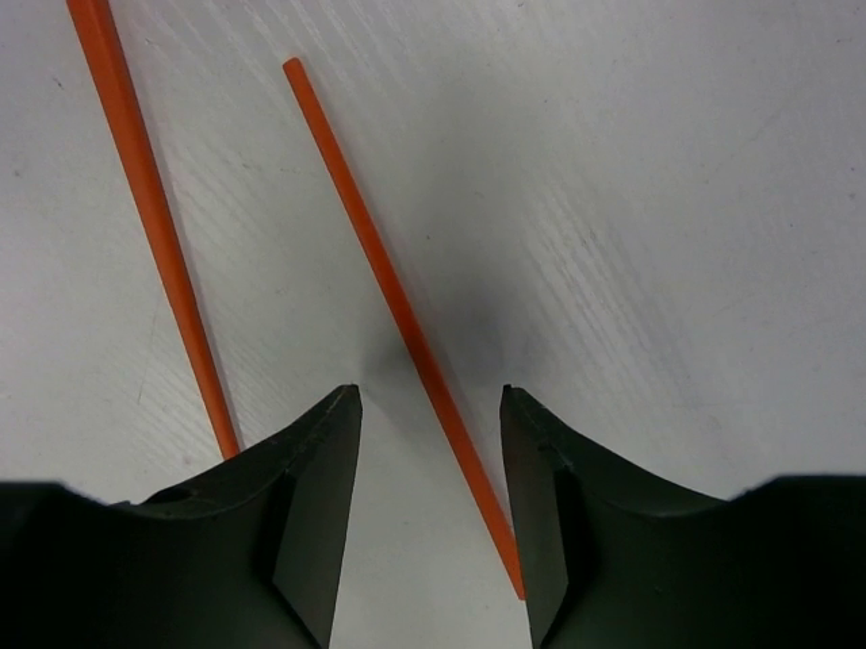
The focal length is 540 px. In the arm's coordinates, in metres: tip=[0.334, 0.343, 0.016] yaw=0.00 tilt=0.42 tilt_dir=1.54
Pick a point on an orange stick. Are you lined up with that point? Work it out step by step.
Orange stick: pixel (98, 30)
Spot straight below the gripper: (428, 383)
Gap right in the image ≈ -0.070 m
Gap up in the image ≈ 0.091 m
Image right, in the arm's axes = (cos(yaw), sin(yaw)) = (cos(0.00), sin(0.00)) = (1.000, 0.000)
Image up, in the arm's axes = (-sin(yaw), cos(yaw)) = (0.000, 1.000)
Move = gap right * image right + gap up * image up = -0.070 * (1.000, 0.000) + 0.091 * (0.000, 1.000) = (-0.070, 0.091) m
Goal = tip + move = (0.334, 0.343) + (-0.070, 0.091) = (0.264, 0.434) m
Length of the move = sqrt((-0.070)^2 + 0.091^2) = 0.115 m
Lined up (within 0.02 m)? 0.115 >= 0.02, so no
